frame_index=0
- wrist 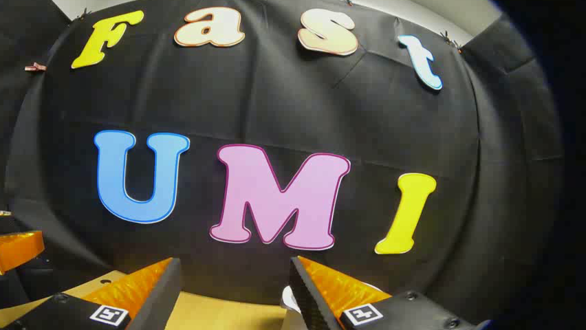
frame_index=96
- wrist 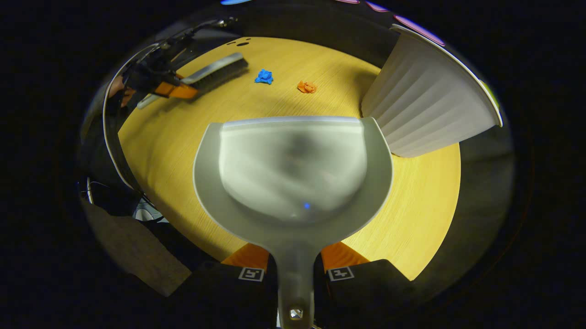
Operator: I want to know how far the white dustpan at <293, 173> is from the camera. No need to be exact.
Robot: 16cm.
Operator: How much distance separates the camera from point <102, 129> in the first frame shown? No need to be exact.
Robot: 53cm.
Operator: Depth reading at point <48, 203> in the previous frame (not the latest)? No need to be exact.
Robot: 47cm.
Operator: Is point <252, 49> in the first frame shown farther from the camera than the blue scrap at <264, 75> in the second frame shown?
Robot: Yes.
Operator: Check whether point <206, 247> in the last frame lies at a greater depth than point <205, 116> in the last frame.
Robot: No.
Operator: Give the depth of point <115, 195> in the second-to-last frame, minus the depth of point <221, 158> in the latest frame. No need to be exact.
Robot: 38cm.
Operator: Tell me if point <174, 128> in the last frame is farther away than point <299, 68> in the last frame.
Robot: No.
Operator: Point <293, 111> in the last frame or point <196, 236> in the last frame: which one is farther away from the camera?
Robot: Point <293, 111> in the last frame.
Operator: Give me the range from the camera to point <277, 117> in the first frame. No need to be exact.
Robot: 61cm.
